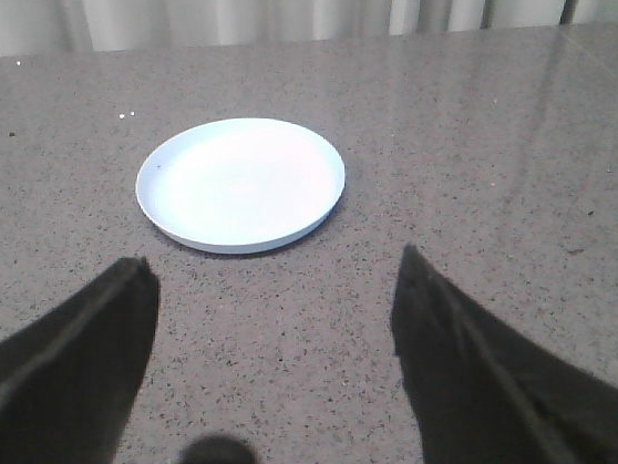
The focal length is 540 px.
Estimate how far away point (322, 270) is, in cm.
41.2
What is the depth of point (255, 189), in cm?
49.4
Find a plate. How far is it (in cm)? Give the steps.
Location: (235, 186)
Edges: (136, 186), (343, 186)
Size in the image = 343 − 136 = 207 px
Actual size ≈ 18.1 cm
Distance from the camera = focal length × actual size / size in the image = 540 × 18.1 / 207 = 47.2 cm
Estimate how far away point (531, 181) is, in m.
0.49
